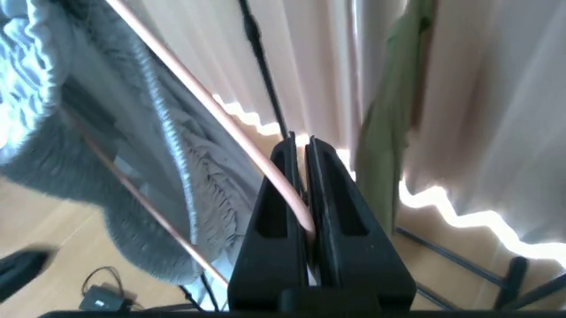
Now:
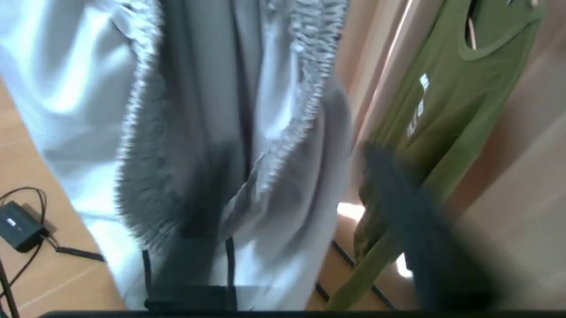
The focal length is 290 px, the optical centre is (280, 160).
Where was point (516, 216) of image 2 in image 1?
[537, 142]
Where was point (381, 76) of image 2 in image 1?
[356, 56]
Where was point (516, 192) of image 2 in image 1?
[527, 120]
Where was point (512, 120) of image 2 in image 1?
[493, 59]
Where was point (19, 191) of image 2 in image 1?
[94, 274]
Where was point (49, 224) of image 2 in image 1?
[129, 293]
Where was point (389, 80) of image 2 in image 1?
[365, 58]
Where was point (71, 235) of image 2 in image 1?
[150, 295]
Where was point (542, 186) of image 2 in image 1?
[550, 108]
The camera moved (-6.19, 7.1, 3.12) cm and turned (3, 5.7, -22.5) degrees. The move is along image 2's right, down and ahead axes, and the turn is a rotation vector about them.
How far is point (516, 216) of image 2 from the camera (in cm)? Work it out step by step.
Match in image 1: (537, 142)
Lens distortion: small
With the camera's turn undone = (537, 142) rotated by (-3, -5.7, 22.5) degrees = (477, 245)
Parallax in x = 477 - 516 = -39 px
Pixels from centre = 477 - 280 = 197 px
Depth = (focal length * move right - pixels from centre * move ahead) / parallax = (290 * (-6.19) - 197 * 3.12) / (-39) = (-1795.1 - 614.64) / (-39) = -2409.74 / (-39) = 61.8 cm
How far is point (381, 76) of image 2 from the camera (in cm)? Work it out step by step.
Match in image 1: (356, 56)
Lens distortion: small
With the camera's turn undone = (356, 56) rotated by (-3, -5.7, 22.5) degrees = (355, 105)
Parallax in y = 105 - 76 = 29 px
Pixels from centre = 105 - 160 = -55 px
Depth = (focal length * move down - pixels from centre * move ahead) / parallax = (290 * 7.1 - (-55) * 3.12) / 29 = (2059 - (-171.6)) / 29 = 2230.6 / 29 = 76.9 cm
